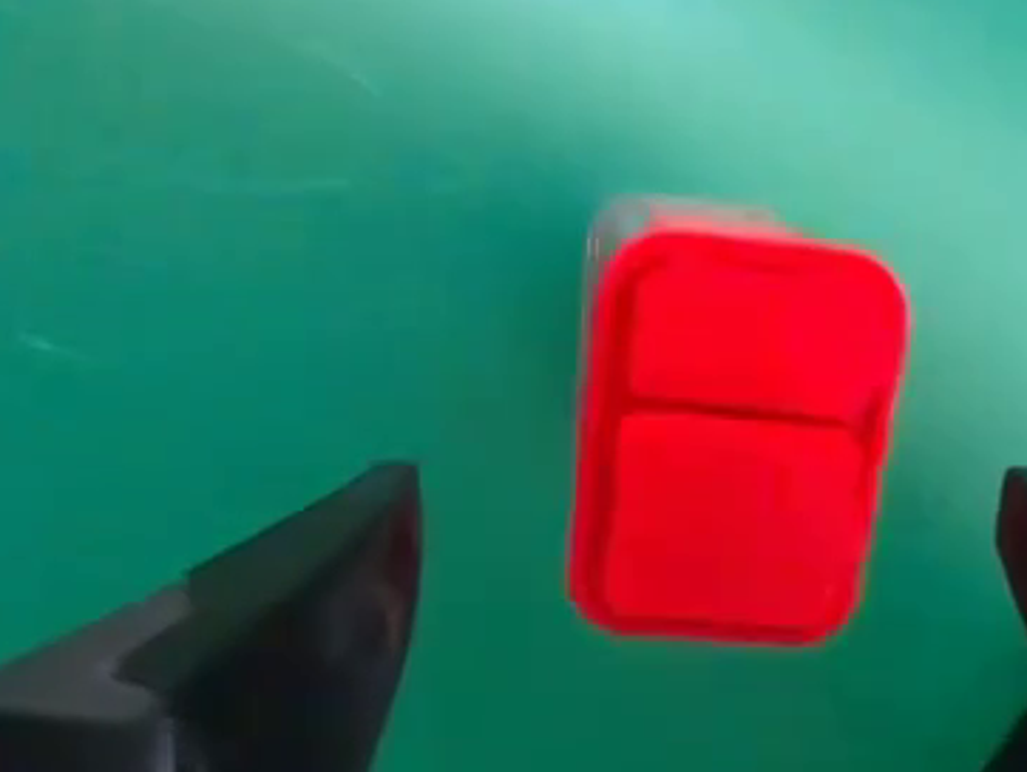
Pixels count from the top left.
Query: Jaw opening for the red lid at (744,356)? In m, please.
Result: Approximately 0.047 metres
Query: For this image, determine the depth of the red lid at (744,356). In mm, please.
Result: Approximately 139 millimetres
